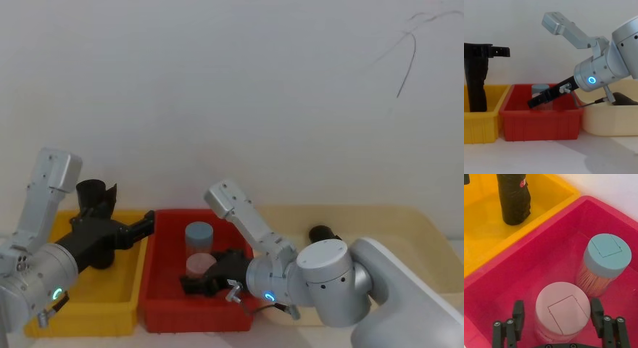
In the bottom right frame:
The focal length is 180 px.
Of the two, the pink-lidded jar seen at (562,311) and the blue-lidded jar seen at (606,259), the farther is the blue-lidded jar.
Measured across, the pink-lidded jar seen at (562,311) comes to 50 millimeters.
